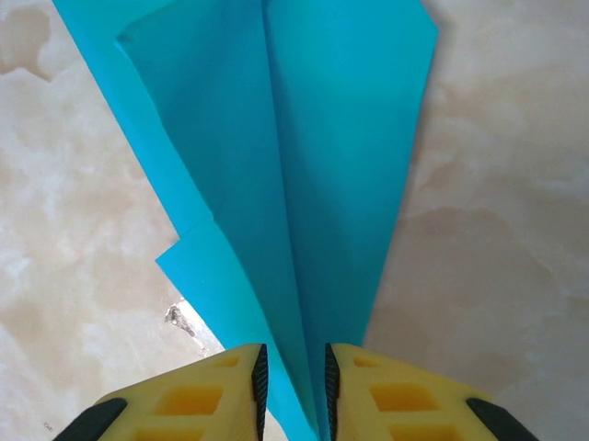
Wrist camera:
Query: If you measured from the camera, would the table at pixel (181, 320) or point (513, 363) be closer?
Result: point (513, 363)
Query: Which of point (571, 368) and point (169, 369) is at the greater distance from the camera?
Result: point (169, 369)
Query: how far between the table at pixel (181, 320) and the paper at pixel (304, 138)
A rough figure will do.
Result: 8 cm
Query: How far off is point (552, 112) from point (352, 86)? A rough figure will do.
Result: 5 cm
